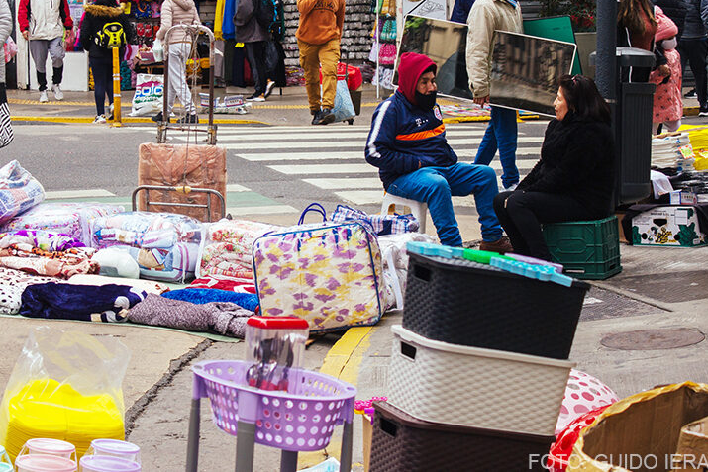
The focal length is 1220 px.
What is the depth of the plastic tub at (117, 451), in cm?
406.2
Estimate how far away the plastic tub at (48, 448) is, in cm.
406.6
